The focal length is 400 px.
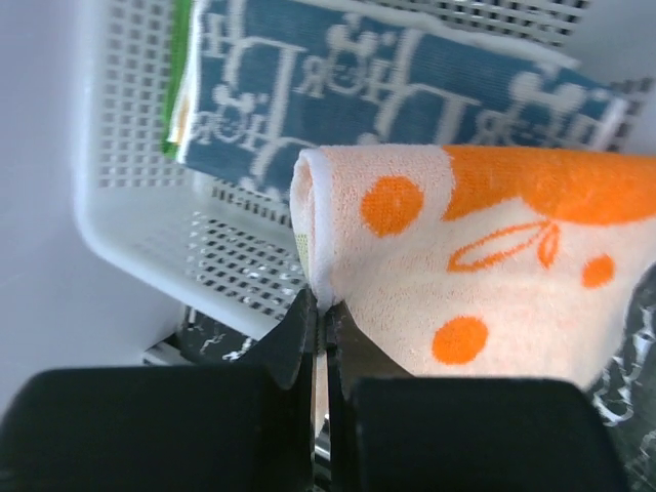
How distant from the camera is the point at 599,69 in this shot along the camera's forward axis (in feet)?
0.658

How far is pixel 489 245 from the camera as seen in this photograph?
0.154 meters

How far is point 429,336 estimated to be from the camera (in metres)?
0.161

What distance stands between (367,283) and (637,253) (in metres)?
0.137

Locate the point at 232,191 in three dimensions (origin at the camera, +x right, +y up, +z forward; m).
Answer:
(-0.091, 0.055, 0.376)

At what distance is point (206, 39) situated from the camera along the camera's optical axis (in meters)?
0.259

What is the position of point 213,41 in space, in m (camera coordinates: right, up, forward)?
(-0.076, 0.136, 0.259)

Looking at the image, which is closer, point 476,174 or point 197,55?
point 476,174

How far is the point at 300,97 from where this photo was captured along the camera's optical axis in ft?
0.845

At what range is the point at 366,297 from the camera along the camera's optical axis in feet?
0.447

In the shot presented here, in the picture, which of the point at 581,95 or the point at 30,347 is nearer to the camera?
the point at 581,95

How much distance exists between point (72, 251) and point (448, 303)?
0.320 meters

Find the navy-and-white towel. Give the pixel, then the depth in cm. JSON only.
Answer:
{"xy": [390, 92], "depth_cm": 23.5}

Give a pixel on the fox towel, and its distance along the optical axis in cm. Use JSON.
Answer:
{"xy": [492, 277], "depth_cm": 16.3}

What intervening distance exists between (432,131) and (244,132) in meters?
0.129

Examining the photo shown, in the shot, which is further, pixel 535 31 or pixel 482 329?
pixel 535 31

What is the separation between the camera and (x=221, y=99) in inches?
10.89

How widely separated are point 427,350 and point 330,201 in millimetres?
83

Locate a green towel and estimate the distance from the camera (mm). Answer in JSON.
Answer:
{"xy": [176, 71], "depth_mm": 317}

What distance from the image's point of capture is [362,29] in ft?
0.758
